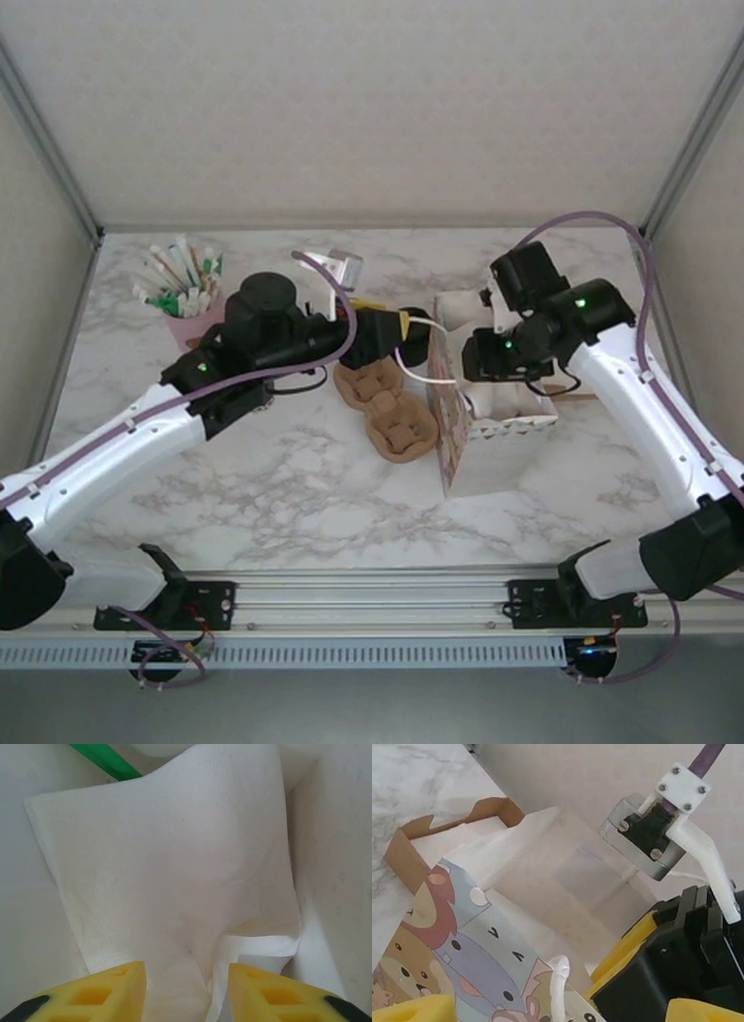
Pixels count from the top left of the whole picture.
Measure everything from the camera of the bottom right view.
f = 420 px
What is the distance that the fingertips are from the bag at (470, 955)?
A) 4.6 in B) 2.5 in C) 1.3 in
A
